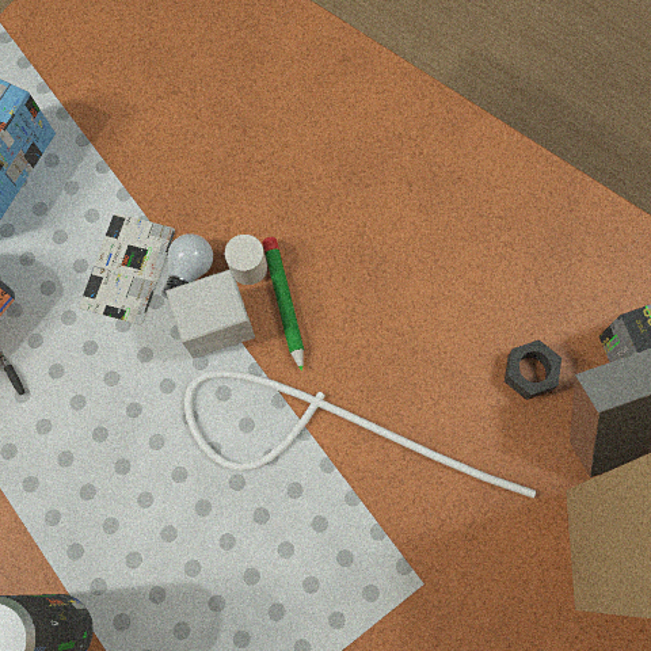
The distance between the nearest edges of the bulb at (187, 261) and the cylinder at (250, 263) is 0.5 in.
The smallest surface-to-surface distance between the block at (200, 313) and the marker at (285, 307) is 0.9 in.
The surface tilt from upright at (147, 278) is 90°.
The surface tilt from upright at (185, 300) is 90°.
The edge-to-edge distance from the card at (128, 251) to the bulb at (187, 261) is 0.5 in.
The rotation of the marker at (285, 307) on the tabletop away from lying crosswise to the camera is 76°.
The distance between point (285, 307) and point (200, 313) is 3.0 in.
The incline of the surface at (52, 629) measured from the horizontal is 90°.
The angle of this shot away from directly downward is 16°.
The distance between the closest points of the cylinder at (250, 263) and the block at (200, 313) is 0.2 in.
